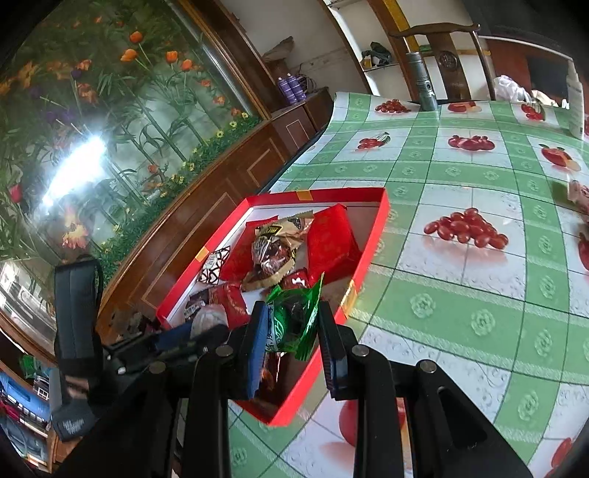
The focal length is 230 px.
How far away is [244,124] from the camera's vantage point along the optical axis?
118.0 cm

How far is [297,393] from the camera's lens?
0.478ft

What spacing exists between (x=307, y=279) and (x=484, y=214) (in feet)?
0.696

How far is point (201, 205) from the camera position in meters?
1.021

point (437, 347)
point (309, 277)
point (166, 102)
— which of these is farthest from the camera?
point (166, 102)

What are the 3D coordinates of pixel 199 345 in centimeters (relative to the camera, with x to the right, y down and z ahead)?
(-7.3, 7.6, 15.9)

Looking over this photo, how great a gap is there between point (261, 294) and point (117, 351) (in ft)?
0.554

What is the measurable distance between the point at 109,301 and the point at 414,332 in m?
1.052

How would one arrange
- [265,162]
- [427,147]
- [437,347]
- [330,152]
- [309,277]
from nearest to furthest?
[437,347]
[309,277]
[427,147]
[330,152]
[265,162]

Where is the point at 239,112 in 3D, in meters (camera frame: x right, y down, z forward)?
(-0.316, -0.824, 1.163)

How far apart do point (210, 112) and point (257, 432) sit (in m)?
1.384

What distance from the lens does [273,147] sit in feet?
4.313

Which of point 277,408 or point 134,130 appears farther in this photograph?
point 134,130

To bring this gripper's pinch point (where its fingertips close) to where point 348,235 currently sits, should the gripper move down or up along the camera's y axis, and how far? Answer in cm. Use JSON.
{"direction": "up", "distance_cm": 5.1}

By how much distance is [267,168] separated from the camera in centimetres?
130.3

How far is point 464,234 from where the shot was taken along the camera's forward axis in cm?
18.1

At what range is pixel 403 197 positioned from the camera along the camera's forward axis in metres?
0.258

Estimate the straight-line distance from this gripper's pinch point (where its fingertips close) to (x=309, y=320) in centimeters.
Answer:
2.3

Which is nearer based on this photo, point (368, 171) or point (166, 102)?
point (368, 171)

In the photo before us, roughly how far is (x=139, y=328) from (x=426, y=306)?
35.0cm

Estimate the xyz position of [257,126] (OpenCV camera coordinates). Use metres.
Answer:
(-0.209, -0.748, 1.227)

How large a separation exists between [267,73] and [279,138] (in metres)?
0.501

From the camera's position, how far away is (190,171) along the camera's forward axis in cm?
99.8

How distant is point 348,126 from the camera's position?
50.0 cm

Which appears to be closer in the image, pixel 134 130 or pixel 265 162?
pixel 134 130

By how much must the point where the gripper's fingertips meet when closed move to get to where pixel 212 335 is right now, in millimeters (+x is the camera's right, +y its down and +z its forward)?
(-69, 39, 50)

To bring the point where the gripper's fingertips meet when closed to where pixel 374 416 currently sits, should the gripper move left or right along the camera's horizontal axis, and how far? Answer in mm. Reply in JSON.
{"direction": "right", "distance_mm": 20}
